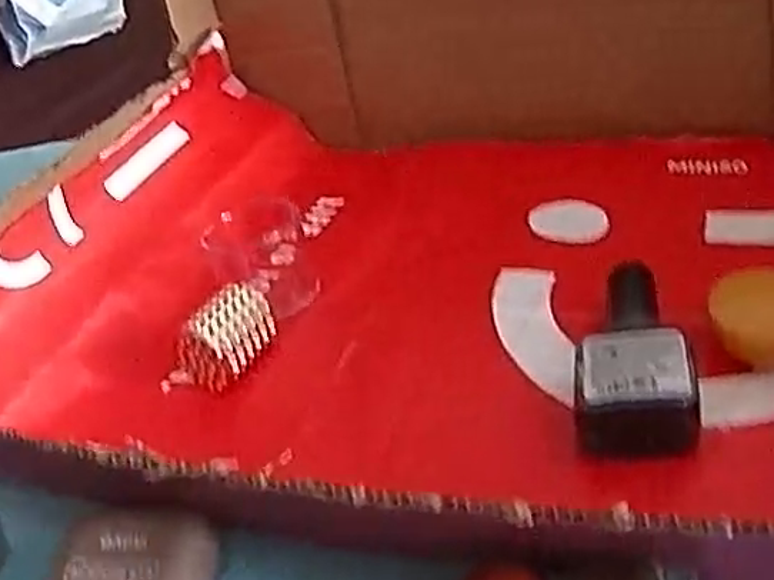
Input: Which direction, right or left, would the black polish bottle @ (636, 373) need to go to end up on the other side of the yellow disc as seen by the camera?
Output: right
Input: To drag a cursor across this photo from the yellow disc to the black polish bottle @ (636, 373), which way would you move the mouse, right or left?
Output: left
